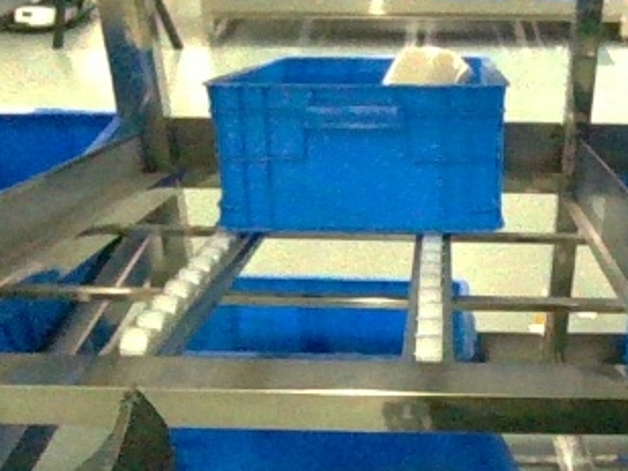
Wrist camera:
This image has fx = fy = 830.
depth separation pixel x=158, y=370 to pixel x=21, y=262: 11.4 in.
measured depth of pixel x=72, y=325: 47.7 in.
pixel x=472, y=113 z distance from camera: 33.9 in.
